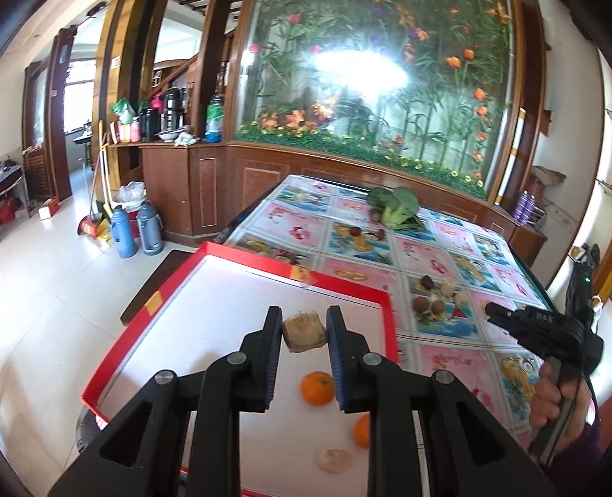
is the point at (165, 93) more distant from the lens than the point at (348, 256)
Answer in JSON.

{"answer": true}

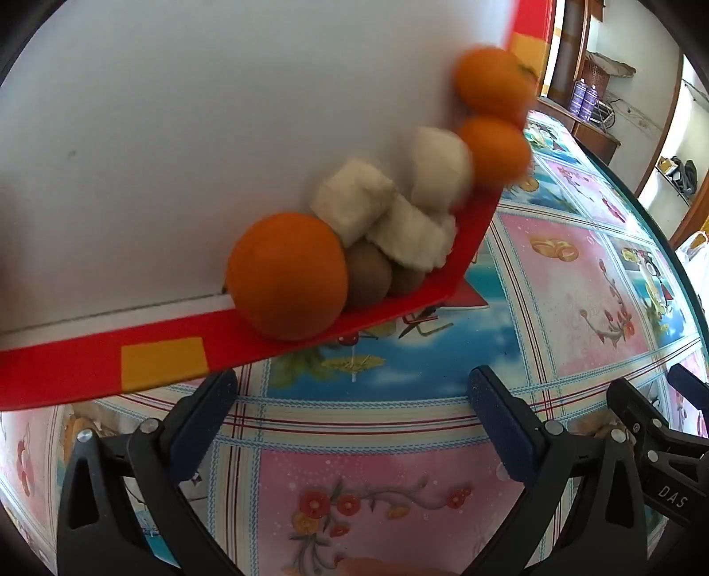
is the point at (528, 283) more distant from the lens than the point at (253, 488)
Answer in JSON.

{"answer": true}

